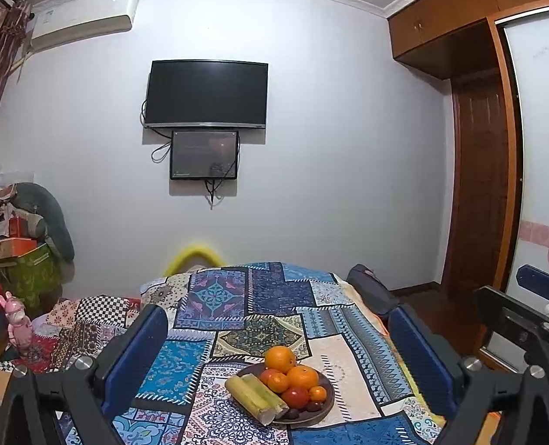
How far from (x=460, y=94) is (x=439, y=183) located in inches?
34.20

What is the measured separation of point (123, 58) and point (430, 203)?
260.7 centimetres

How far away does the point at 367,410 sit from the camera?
0.37 metres

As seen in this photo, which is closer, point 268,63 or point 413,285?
point 268,63

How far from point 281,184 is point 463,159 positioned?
64.33 inches

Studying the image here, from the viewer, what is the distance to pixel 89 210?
1386mm

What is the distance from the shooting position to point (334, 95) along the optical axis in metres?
1.68

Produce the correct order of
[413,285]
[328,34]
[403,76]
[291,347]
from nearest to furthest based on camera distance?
1. [291,347]
2. [328,34]
3. [403,76]
4. [413,285]

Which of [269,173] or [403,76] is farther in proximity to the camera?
[403,76]

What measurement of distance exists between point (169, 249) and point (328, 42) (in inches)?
71.01

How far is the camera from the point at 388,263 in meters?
2.02

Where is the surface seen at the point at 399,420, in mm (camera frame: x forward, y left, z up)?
(330, -215, -341)

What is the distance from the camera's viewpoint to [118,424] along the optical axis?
28.8cm

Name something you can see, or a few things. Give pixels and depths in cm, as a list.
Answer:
- red tomato [295,397]: 37.7 cm
- TV [208,94]: 141.1 cm
- wooden door [479,193]: 171.4 cm
- dark round plate [325,400]: 39.2 cm

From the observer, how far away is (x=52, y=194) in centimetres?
129.3

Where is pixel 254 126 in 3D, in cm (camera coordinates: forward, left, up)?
(151.4, 12.2, 57.2)

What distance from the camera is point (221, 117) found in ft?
4.78

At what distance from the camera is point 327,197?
178.0cm
